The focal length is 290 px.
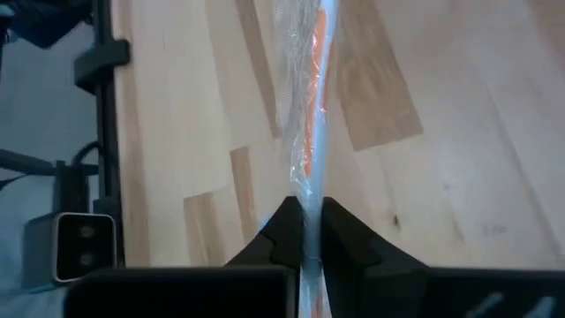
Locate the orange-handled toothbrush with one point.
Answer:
(315, 106)

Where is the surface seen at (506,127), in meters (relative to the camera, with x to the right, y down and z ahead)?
(0.137, -0.020, 0.174)

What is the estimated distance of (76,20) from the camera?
88.2cm

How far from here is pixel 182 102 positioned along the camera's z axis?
0.236 meters

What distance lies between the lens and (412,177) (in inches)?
7.10

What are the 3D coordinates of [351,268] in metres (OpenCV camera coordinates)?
(0.015, 0.024, 0.064)

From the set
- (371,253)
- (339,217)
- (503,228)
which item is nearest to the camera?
(371,253)

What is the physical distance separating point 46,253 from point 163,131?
11.2 cm

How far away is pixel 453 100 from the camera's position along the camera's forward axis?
0.185 meters

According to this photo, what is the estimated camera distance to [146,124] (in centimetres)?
24.0

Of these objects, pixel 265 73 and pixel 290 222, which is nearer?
pixel 290 222

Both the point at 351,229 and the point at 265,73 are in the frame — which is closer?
the point at 351,229

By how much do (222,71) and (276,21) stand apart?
60 mm

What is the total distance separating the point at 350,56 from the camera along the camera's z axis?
209 mm

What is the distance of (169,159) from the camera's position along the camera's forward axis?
22.6 centimetres

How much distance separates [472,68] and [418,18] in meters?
0.052

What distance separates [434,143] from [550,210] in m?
0.069

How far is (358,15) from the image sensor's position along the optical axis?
21.5 centimetres
